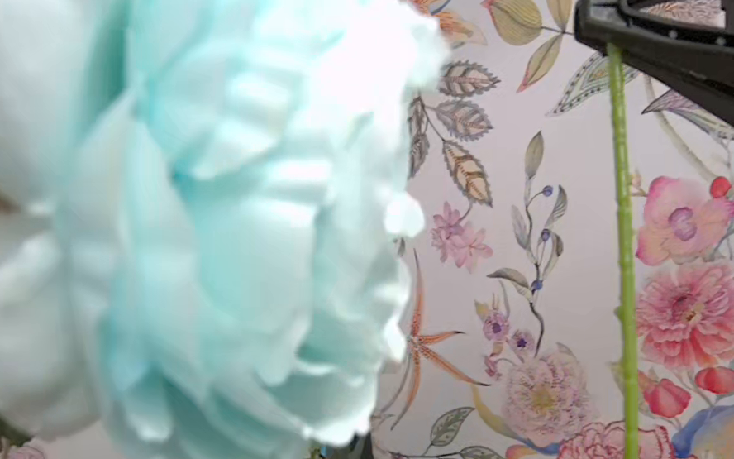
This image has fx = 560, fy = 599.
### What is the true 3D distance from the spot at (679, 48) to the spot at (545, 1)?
0.513 m.

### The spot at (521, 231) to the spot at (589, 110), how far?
0.146 m.

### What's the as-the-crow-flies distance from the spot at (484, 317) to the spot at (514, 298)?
0.047 m.

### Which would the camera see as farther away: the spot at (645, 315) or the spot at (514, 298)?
The spot at (514, 298).

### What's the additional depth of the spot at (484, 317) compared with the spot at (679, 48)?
0.519 m.

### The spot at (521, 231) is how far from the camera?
0.692 m.

